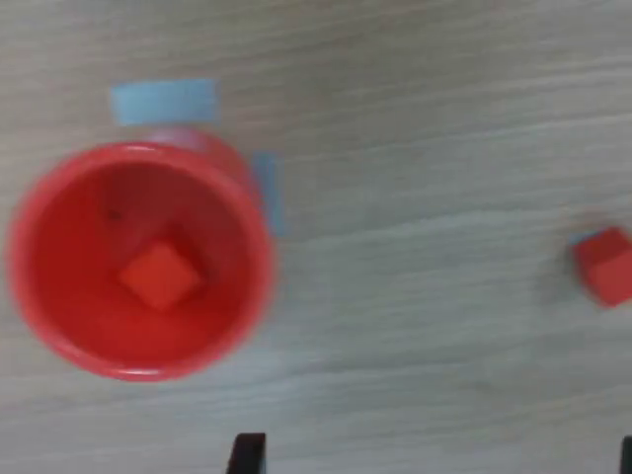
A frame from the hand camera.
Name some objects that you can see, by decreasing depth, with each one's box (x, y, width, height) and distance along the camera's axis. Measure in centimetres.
- blue tape strip: [252, 152, 33, 84]; 28.1 cm
- red cube: [573, 227, 59, 80]; 28.0 cm
- blue tape strip: [111, 79, 106, 46]; 26.9 cm
- red cube: [118, 241, 84, 70]; 26.4 cm
- red cup: [7, 129, 267, 252]; 26.1 cm

